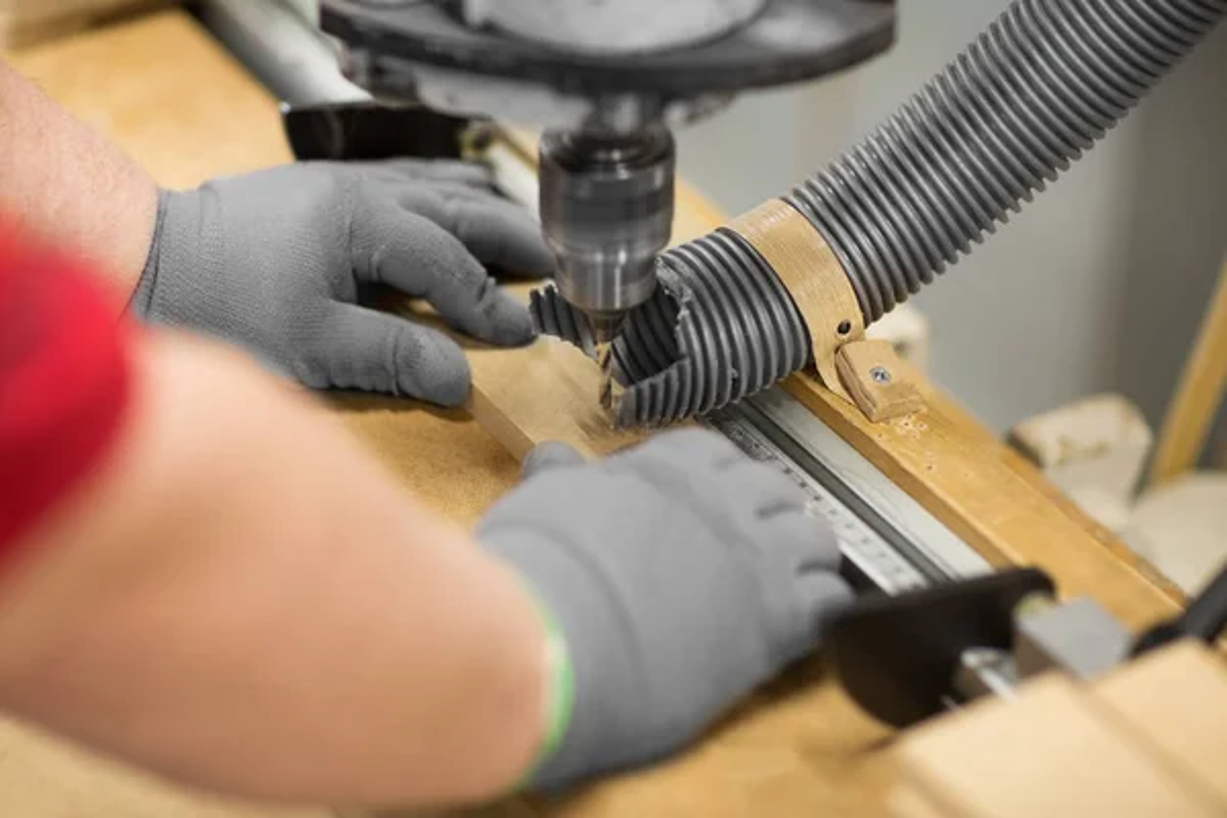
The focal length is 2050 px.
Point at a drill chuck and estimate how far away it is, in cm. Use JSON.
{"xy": [606, 217], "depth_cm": 81.7}
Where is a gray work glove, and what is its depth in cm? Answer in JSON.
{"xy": [328, 266], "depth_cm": 100.2}
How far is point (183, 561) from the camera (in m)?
0.647
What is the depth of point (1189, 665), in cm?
73.6
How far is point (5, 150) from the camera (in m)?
0.969
